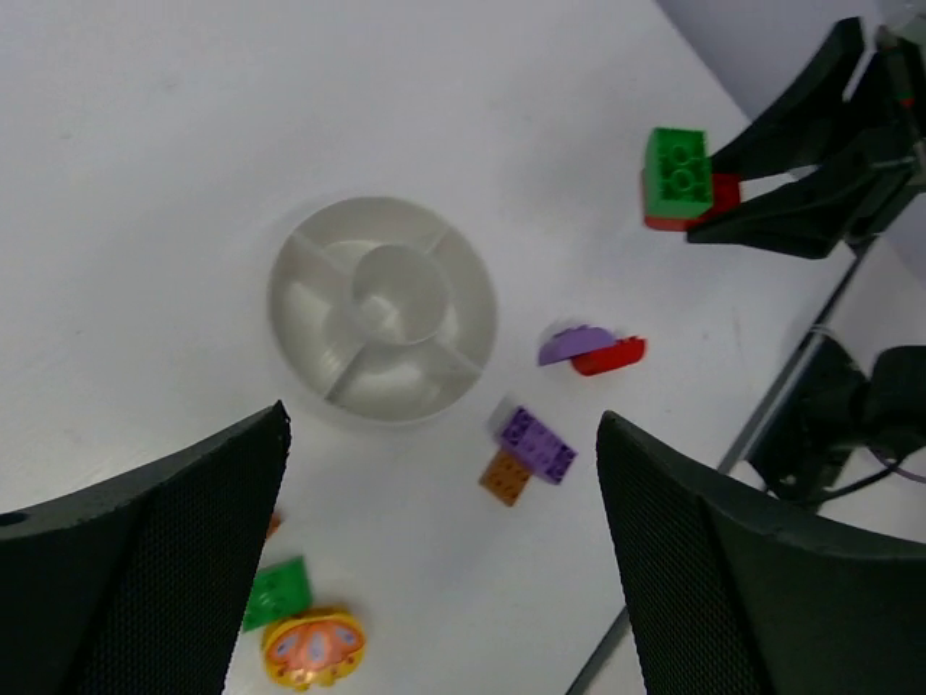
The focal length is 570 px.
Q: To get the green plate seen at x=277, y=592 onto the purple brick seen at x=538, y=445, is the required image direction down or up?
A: up
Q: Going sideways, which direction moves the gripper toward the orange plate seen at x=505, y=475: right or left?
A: right
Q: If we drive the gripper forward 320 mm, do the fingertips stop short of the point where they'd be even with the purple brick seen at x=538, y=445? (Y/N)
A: N
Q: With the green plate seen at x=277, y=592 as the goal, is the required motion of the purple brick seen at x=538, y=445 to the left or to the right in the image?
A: left
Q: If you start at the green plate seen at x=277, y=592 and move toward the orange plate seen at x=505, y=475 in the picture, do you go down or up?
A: up
